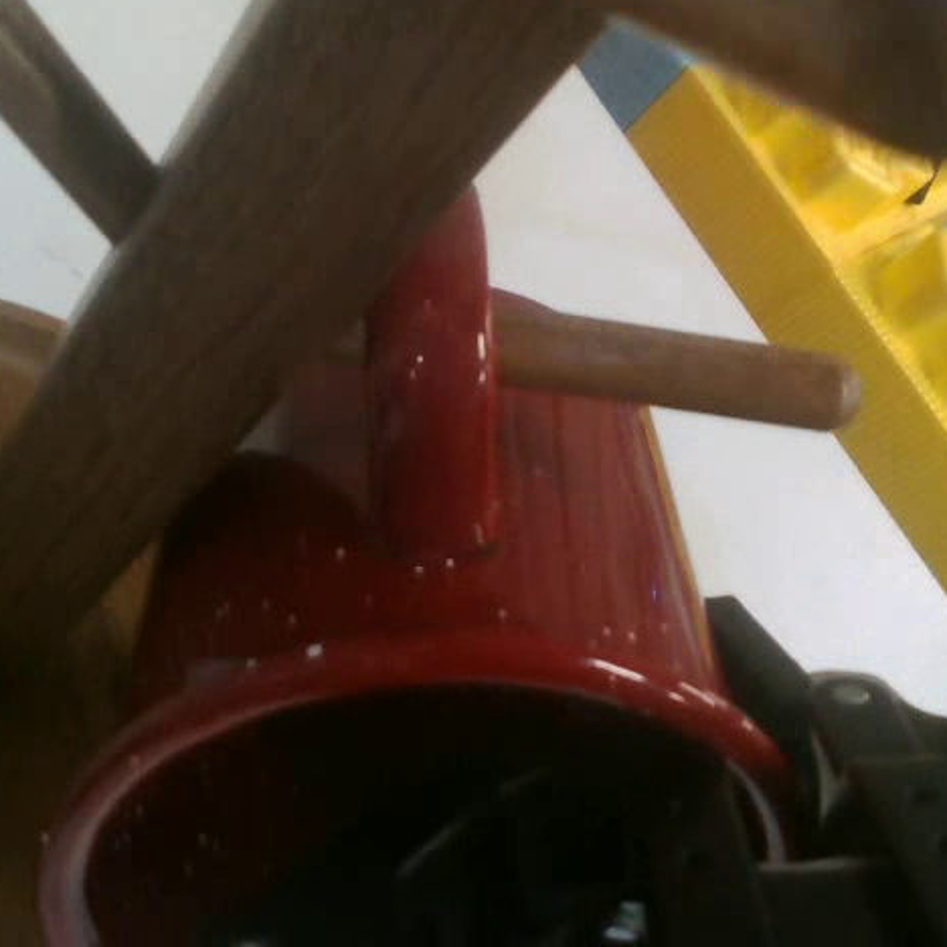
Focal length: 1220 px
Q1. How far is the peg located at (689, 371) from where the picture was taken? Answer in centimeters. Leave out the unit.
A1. 14.1

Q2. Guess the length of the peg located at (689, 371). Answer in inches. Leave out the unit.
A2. 1.6

